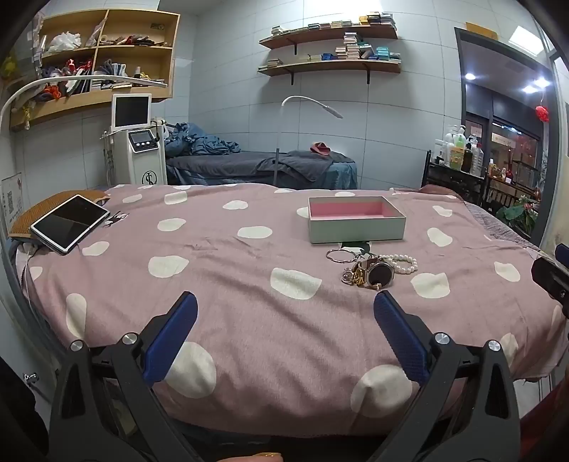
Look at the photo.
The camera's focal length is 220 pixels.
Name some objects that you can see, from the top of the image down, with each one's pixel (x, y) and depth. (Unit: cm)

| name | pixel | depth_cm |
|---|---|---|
| wooden wall shelf | [392, 66] | 105.4 |
| blue blanket | [188, 139] | 177.8 |
| white medical machine | [138, 149] | 115.2 |
| open rectangular box | [380, 214] | 53.5 |
| pearl bracelet | [391, 260] | 31.4 |

